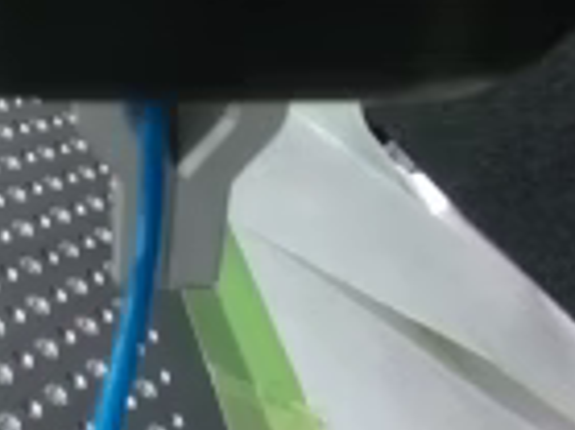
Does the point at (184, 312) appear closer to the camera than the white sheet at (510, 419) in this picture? yes
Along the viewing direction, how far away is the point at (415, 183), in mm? The point at (415, 183) sits about 901 mm away.
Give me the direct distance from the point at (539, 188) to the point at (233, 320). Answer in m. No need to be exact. It's about 0.45 m.
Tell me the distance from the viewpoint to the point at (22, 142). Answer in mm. 477 mm, roughly.
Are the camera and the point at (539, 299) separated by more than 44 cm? yes
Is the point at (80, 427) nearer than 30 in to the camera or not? yes
